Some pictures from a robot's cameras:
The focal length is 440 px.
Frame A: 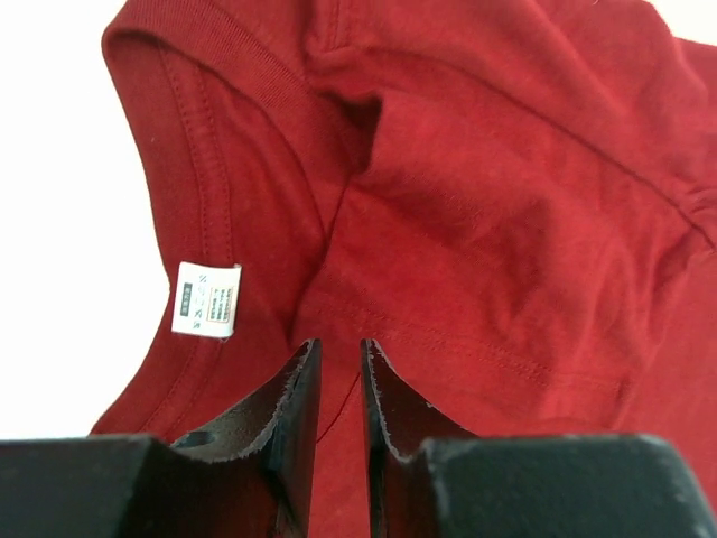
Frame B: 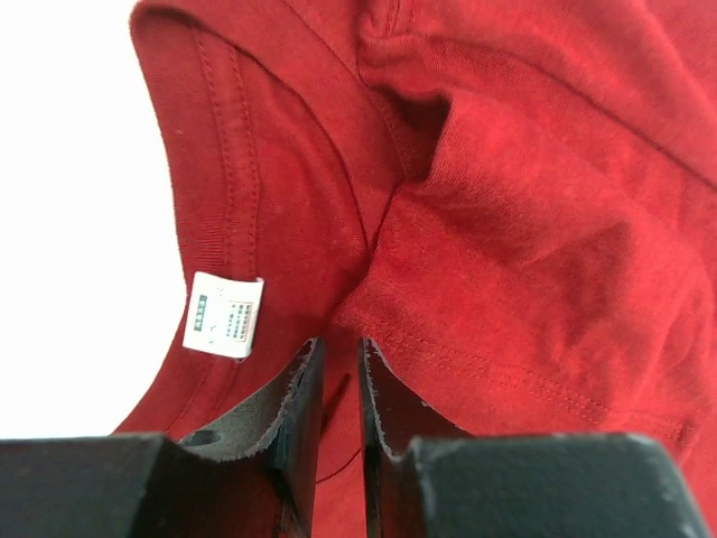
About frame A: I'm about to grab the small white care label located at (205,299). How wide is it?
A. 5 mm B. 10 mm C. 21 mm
C
